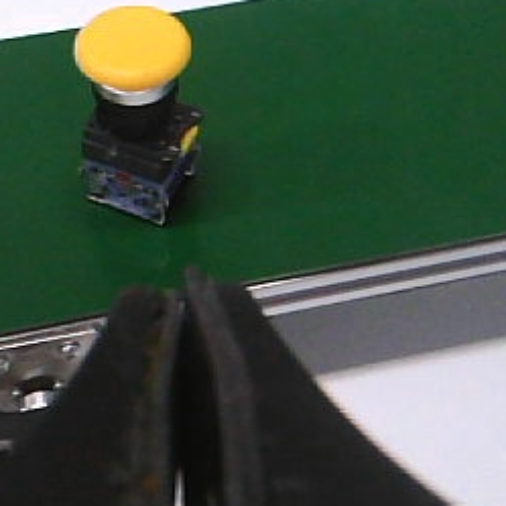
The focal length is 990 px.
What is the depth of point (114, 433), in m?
0.082
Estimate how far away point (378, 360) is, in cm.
40.0
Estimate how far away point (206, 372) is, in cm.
10.3
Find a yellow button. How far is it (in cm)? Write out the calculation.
Location: (131, 47)
Edge pixels: (76, 48), (190, 48)
Span in pixels = 190 - 76 = 114 px
Real span: about 3.6 cm
Depth = focal length * real span / span in pixels = 990 * 3.6 / 114 = 31.3 cm
